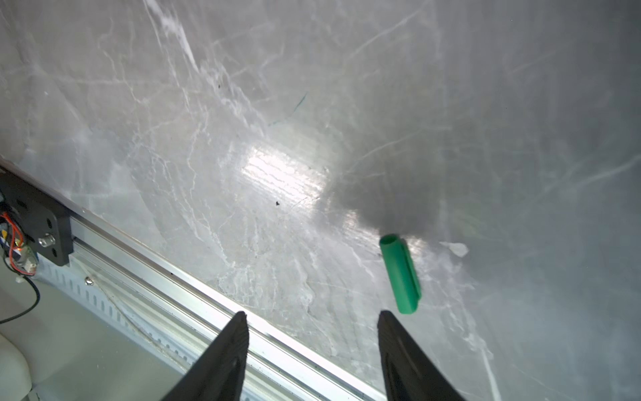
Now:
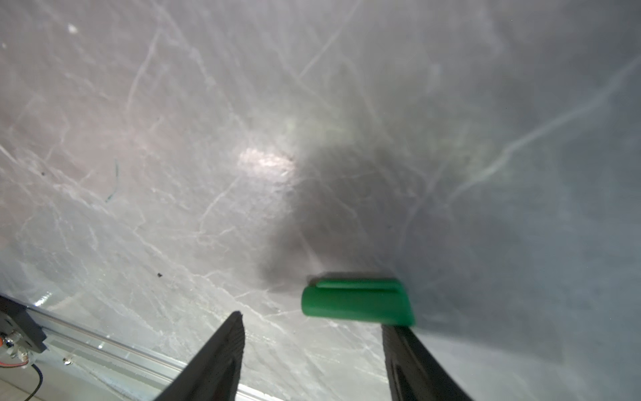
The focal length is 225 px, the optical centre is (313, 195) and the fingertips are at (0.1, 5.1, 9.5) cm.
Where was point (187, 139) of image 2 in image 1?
[389, 92]
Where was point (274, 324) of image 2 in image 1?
[368, 271]
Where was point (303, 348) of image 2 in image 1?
[383, 299]
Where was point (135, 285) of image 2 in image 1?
[240, 210]
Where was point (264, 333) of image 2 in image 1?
[351, 279]
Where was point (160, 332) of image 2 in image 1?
[232, 263]
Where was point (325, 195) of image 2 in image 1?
[482, 163]
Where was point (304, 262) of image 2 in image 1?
[433, 216]
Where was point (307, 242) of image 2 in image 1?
[446, 198]
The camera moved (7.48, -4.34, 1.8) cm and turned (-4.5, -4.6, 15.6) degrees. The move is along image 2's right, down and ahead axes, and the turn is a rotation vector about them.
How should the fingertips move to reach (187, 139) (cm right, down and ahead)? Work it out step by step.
Match in image 1: (389, 92)
Lens distortion: small
With the camera's turn undone = (389, 92) rotated by (4.5, 4.6, -15.6) degrees = (378, 46)
Parallax in x = 378 − 187 = 191 px
Pixels from centre = 378 − 313 = 65 px
Depth = (focal length × move right − pixels from centre × move ahead) ÷ parallax = (225 × 7.48 − 65 × 1.8) ÷ 191 = (1683 − 117) ÷ 191 = 1566 ÷ 191 = 8.2 cm
Right of the camera = (x − centre x) × depth ÷ focal length = (187 − 313) × 8.2 ÷ 225 = -4.6 cm
Down from the camera = (y − centre y) × depth ÷ focal length = (139 − 195) × 8.2 ÷ 225 = -2.0 cm
Offset = (right, down, depth) − fingertips = (-4.6, -2.0, 8.2) − (0.1, 5.1, 9.5) = (-4.7, -7.1, -1.3) cm
Between the fingers? no
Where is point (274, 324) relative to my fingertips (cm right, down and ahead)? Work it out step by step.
Match in image 1: (368, 271)
Lens distortion: small
With the camera's turn undone = (368, 271) rotated by (4.5, 4.6, -15.6) degrees = (402, 234)
Parallax in x = 402 − 274 = 128 px
Pixels from centre = 402 − 313 = 89 px
Depth = (focal length × move right − pixels from centre × move ahead) ÷ parallax = (225 × 7.48 − 89 × 1.8) ÷ 128 = (1683 − 160.2) ÷ 128 = 1522.8 ÷ 128 = 11.9 cm
Right of the camera ≈ -2.0 cm
Down from the camera ≈ 6.4 cm
Offset = (right, down, depth) − fingertips = (-2.0, 6.4, 11.9) − (0.1, 5.1, 9.5) = (-2.1, 1.3, 2.4) cm
Between the fingers? no
